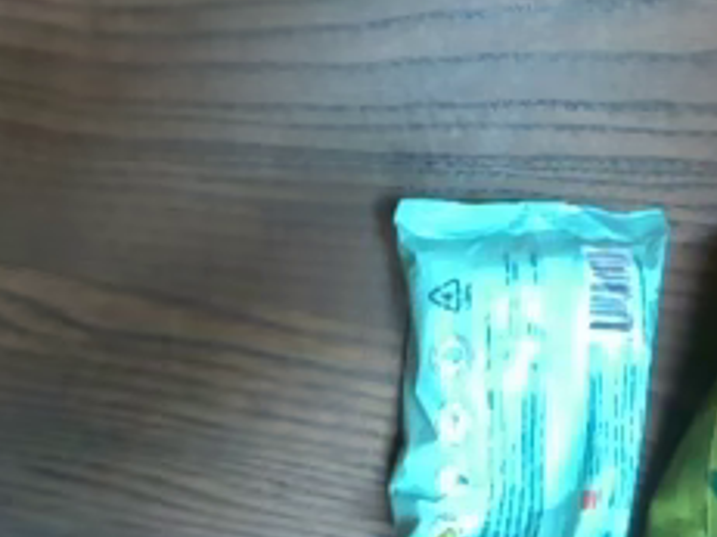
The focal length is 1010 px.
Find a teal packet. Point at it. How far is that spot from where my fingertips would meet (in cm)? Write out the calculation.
Where the fingertips would meet: at (456, 484), depth ≈ 9.5 cm
Teal packet: at (532, 274), depth ≈ 29.0 cm
Ahead = object depth - fingertip depth = 29.0 - 9.5 = 19.5 cm
Right of the fingertips ≈ 2.0 cm
Down from the fingertips ≈ 0.8 cm
Distance = sqrt(ahead^2 + right^2 + down^2) = sqrt(19.5^2 + 2.0^2 + 0.8^2) = 19.6 cm
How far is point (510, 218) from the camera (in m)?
0.306
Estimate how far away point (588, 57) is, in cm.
31.4
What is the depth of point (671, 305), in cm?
32.2
